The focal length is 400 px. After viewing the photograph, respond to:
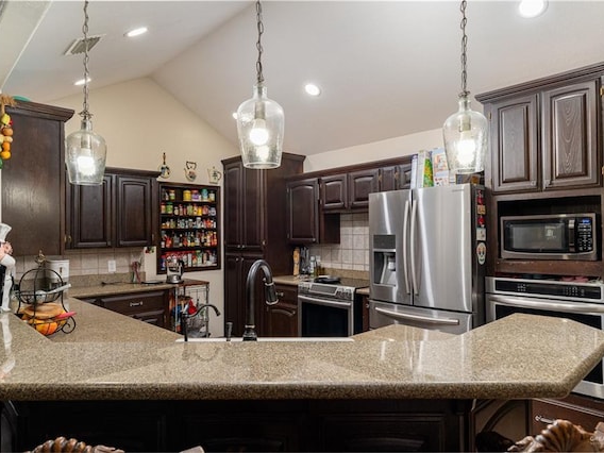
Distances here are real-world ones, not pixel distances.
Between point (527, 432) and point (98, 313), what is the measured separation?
2.63 meters

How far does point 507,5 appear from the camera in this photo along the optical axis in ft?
8.64

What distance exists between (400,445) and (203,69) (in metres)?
4.33

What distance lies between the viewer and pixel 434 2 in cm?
281

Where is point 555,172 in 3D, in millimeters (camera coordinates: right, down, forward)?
(1665, -352, 2572)

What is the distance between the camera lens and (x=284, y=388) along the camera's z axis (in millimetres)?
991

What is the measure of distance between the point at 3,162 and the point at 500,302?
3.53 meters

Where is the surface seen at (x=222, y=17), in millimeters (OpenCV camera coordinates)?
(-717, -1896, 3622)

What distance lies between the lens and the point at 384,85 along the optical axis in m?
3.67

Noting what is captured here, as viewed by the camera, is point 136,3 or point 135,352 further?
point 136,3

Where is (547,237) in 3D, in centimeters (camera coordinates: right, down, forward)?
(164, 7, 262)

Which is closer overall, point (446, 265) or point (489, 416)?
point (489, 416)

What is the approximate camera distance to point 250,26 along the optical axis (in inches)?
145

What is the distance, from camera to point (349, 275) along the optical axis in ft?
15.2

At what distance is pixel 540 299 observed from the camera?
2612mm

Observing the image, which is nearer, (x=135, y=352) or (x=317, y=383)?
(x=317, y=383)

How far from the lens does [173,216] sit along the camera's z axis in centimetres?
515

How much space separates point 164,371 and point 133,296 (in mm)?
3281

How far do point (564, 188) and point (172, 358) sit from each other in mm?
2565

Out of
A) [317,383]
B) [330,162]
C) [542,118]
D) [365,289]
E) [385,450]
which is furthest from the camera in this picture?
[330,162]

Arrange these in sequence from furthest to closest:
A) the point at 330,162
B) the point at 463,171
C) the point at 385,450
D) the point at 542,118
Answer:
the point at 330,162
the point at 542,118
the point at 463,171
the point at 385,450

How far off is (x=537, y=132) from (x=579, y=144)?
265 mm

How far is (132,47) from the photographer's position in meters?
3.59
